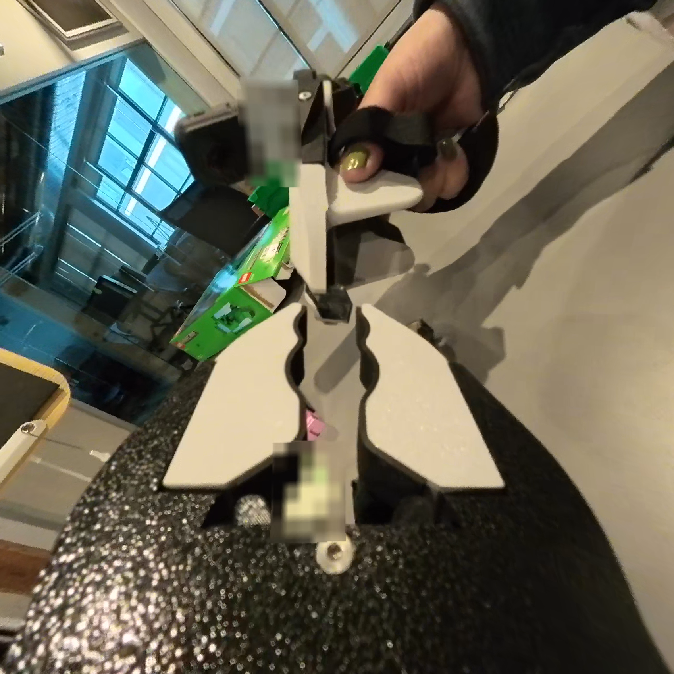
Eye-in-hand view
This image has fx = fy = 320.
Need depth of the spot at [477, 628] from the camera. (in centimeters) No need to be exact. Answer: 4 cm.
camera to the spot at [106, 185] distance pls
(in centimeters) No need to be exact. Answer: 448 cm.
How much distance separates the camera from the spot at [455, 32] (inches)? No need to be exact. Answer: 6 in.
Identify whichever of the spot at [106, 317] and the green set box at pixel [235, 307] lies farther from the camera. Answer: The spot at [106, 317].
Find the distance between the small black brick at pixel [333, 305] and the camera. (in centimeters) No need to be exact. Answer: 14 cm.
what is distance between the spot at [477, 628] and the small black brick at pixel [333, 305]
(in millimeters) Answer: 112 mm.
